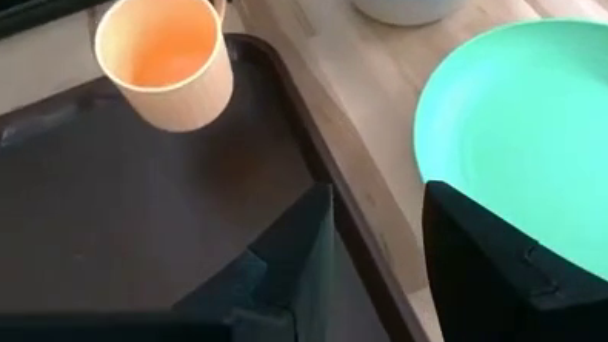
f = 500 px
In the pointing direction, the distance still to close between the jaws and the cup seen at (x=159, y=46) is 29.3 centimetres.
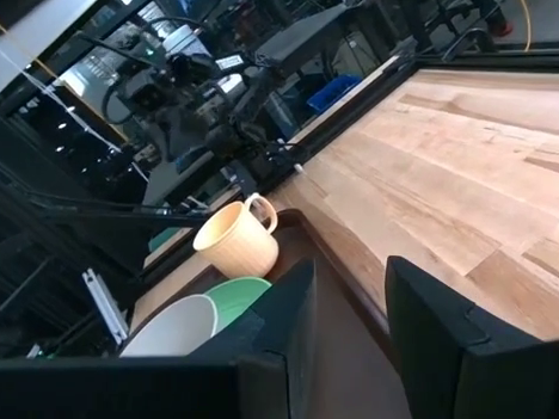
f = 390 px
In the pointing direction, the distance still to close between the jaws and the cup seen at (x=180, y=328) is 27.6 centimetres.
